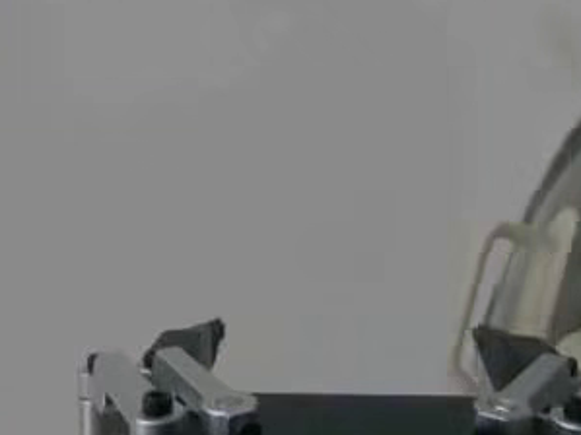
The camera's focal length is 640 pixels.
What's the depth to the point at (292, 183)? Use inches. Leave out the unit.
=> 25.8
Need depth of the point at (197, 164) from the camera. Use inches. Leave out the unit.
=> 25.2
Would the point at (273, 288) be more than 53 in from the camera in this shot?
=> No
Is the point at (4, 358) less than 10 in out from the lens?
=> No
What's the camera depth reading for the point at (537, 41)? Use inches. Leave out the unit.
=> 26.8
